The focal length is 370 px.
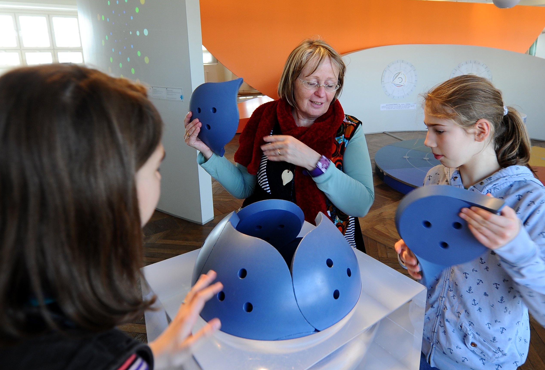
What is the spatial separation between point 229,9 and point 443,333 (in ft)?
19.6

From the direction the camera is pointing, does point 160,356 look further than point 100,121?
Yes

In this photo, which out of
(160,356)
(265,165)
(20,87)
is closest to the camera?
(20,87)

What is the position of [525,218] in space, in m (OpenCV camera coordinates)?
(0.65, 0.09, 0.90)

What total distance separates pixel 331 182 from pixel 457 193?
61 centimetres

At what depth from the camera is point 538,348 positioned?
224 centimetres

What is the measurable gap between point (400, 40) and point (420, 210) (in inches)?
295

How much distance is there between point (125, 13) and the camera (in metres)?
3.75

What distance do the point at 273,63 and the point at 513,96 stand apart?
209 inches

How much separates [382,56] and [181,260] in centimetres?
710

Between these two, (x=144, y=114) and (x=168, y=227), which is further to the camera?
(x=168, y=227)

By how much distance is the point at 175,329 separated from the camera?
780 millimetres

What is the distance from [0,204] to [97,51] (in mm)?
4624

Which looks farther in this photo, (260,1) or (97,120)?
(260,1)

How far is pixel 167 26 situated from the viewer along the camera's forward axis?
134 inches

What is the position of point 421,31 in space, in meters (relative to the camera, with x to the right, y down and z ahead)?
(3.12, -3.22, 7.20)

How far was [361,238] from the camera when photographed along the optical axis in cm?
159

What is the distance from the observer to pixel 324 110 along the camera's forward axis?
4.70 feet

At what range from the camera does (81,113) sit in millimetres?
530

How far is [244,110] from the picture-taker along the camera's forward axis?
7.55 meters

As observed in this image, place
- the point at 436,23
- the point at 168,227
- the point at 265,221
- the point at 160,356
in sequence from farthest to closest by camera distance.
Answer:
the point at 436,23 → the point at 168,227 → the point at 265,221 → the point at 160,356

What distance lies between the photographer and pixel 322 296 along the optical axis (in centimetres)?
80

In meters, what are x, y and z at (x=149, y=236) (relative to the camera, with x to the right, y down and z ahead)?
(-1.17, 0.48, 3.81)
